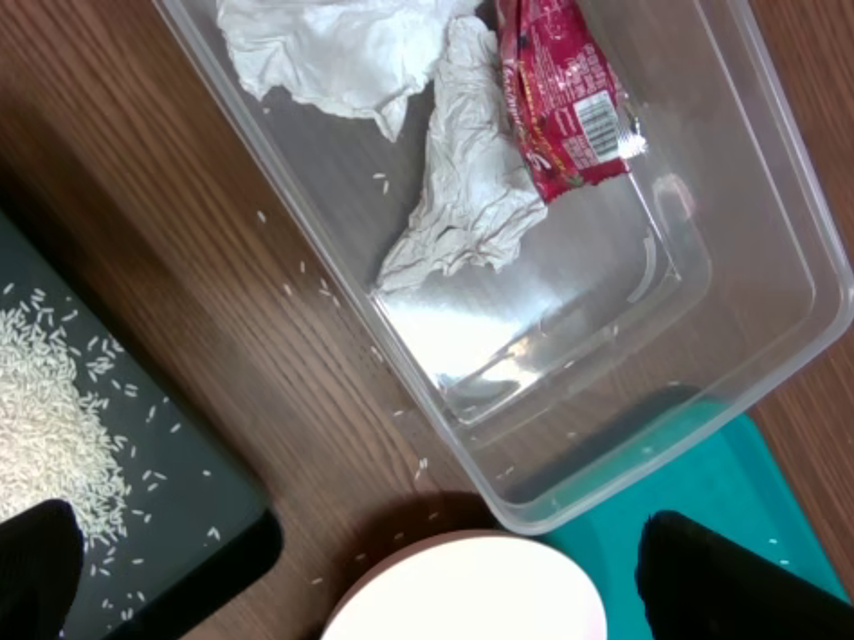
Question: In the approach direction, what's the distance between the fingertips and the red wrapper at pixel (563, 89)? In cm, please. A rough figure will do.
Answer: About 23 cm.

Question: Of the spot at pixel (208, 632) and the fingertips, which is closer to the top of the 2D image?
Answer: The fingertips.

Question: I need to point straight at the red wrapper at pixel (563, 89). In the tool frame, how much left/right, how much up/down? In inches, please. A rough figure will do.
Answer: 4 in to the right, 2 in up.

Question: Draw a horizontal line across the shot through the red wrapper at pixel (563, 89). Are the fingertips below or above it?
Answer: Below.

